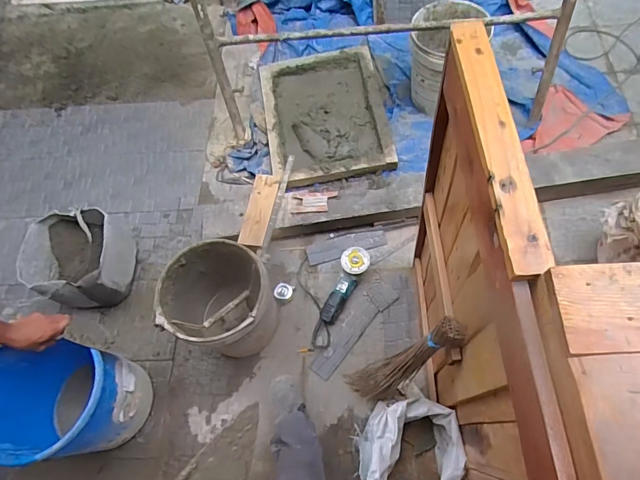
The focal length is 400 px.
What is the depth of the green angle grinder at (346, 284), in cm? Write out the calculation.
Endpoints: (364, 248), (320, 319)
Physical size ≈ 28.7 cm
Size in the image = sqrt((364 - 320)^2 + (319 - 248)^2) = 84 px
Distance from the camera = focal length * physical size / size in the image = 400 * 28.7 / 84 = 136.7 cm
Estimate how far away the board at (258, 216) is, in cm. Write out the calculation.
Endpoints: (269, 175), (248, 247)
Physical size ≈ 26.9 cm
Size in the image = sqrt((269 - 248)^2 + (247 - 175)^2) = 75 px
Distance from the camera = focal length * physical size / size in the image = 400 * 26.9 / 75 = 143.5 cm
